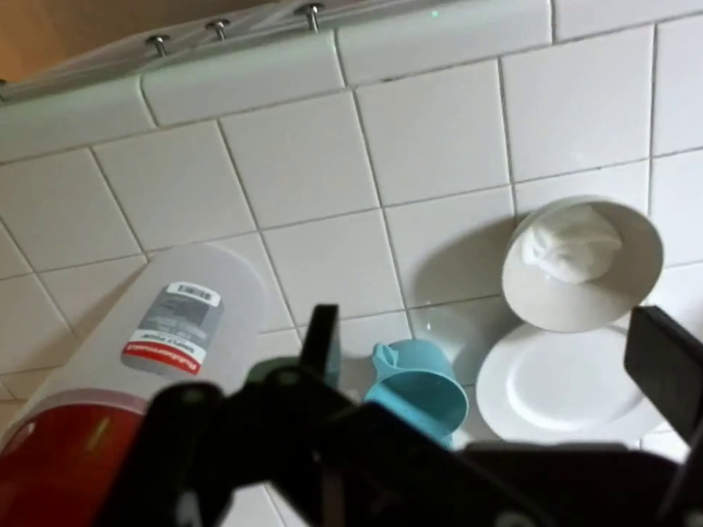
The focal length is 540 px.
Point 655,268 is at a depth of 16.1 in.
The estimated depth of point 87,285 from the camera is 21.0 in.
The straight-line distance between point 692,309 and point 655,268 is 5.0 in.
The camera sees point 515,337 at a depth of 19.7 in.
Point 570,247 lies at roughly 18.0 in from the camera.
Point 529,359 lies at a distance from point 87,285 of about 17.2 in.
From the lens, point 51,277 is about 20.9 in away.
